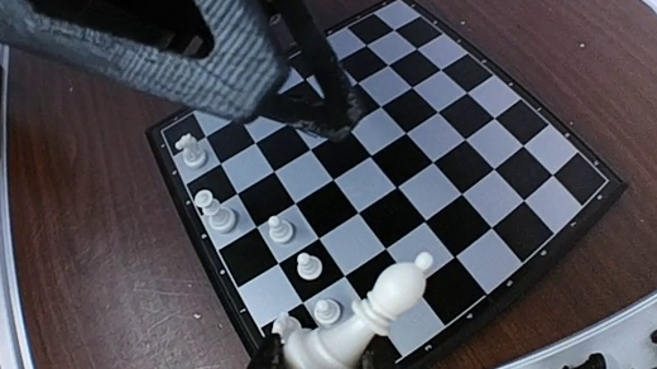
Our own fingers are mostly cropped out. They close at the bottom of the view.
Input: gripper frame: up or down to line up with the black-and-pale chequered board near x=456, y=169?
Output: down
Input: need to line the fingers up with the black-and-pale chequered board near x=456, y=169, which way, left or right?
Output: right
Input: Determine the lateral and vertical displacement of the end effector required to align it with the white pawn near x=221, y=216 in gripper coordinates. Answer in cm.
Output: left by 7 cm; down by 9 cm
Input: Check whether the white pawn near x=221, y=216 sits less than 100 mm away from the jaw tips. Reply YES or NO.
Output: NO
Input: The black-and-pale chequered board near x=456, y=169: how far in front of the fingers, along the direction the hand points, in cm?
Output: about 19 cm
